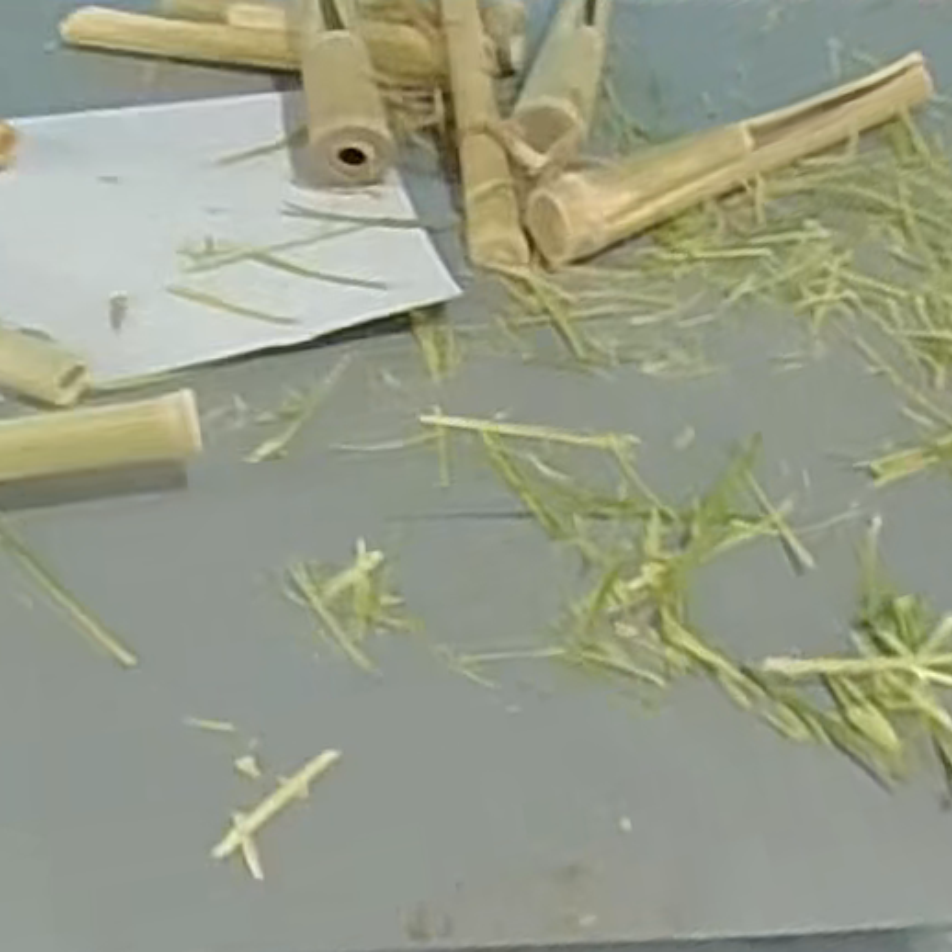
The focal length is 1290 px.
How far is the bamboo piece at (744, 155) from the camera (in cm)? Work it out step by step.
Edge pixels: (527, 230), (932, 90)
Actual span ~ 20.4 cm
Span in pixels = sqrt((932 - 527)**2 + (230 - 90)**2) = 429 px
Distance = focal length * actual span / span in pixels = 1290 * 20.4 / 429 = 61.3 cm
